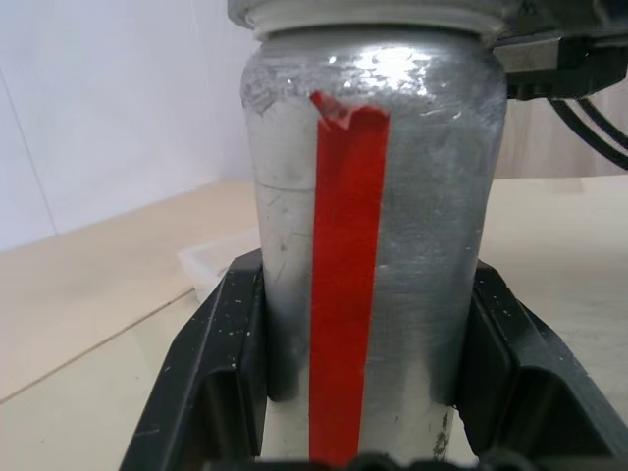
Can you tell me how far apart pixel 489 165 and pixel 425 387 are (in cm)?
4.0

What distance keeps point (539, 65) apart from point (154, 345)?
0.27 meters

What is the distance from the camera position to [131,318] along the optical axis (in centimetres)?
30.8

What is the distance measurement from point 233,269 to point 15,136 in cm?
63.9

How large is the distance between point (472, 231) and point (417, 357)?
0.02 metres

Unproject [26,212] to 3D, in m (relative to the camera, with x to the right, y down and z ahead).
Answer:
(-0.423, -0.035, 0.557)

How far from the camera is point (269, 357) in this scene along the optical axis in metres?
0.08

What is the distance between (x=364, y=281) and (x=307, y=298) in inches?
0.40

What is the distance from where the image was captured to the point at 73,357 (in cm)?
26.4

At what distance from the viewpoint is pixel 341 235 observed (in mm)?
59

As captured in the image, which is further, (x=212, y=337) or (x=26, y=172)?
(x=26, y=172)

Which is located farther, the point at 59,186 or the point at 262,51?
the point at 59,186

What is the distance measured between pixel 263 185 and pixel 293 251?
12mm

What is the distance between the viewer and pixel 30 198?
561 millimetres

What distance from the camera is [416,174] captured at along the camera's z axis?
56 millimetres

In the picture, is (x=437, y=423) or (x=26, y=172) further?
(x=26, y=172)

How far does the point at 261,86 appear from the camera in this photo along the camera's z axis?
6.0 cm

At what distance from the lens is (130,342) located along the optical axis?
27.4cm

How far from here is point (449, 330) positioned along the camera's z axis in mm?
67

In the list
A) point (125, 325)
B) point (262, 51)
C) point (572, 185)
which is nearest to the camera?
point (262, 51)

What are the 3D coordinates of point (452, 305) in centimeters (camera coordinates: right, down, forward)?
(2.3, 1.2, 6.5)

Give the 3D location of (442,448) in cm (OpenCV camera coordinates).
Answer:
(2.7, 4.6, 8.2)

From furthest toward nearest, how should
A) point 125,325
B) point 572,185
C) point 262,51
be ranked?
point 572,185, point 125,325, point 262,51
